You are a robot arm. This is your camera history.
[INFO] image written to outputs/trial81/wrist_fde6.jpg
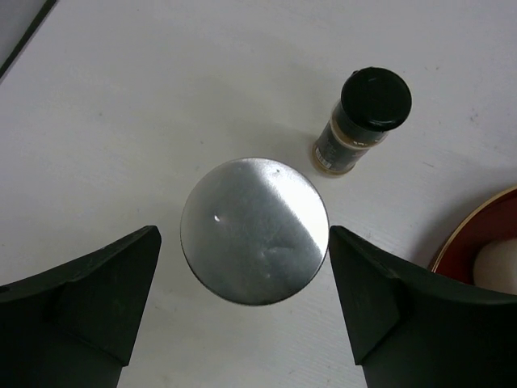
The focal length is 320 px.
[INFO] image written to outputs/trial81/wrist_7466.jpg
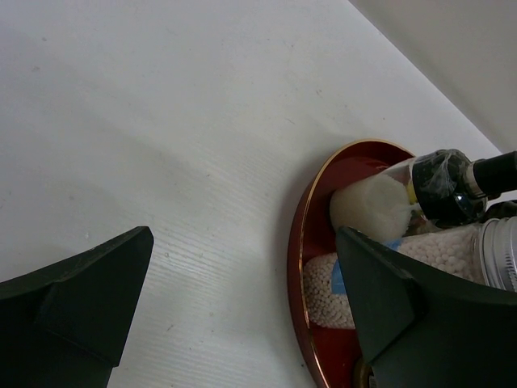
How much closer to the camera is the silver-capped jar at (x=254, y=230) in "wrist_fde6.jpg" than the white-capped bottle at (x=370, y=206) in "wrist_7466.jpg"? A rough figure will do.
140 millimetres.
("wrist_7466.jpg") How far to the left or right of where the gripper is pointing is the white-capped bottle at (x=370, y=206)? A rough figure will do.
Right by 102 millimetres.
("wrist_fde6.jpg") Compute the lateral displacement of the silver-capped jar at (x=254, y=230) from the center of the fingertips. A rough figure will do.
Right by 6 millimetres.
